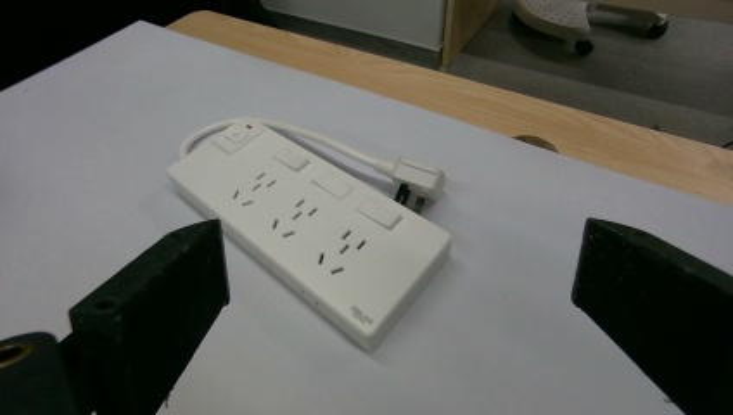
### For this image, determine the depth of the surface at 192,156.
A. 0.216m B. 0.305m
B

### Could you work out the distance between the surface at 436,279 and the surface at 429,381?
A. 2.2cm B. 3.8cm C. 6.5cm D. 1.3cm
C

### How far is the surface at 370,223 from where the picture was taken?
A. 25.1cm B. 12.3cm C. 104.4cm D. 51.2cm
A

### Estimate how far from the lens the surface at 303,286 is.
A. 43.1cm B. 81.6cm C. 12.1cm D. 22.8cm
D

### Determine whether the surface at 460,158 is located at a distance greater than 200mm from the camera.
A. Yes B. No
A

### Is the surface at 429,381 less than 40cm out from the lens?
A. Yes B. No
A

